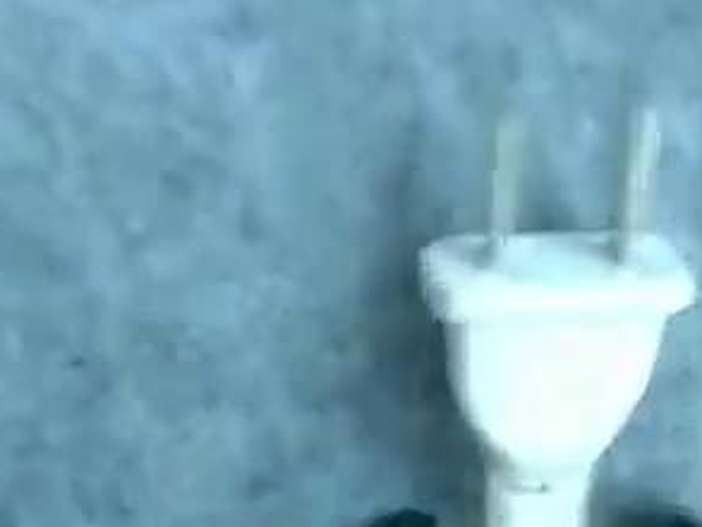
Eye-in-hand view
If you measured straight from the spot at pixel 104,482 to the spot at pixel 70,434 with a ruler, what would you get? approx. 6 mm
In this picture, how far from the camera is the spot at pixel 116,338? approx. 109 mm
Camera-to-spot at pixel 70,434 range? approx. 111 mm
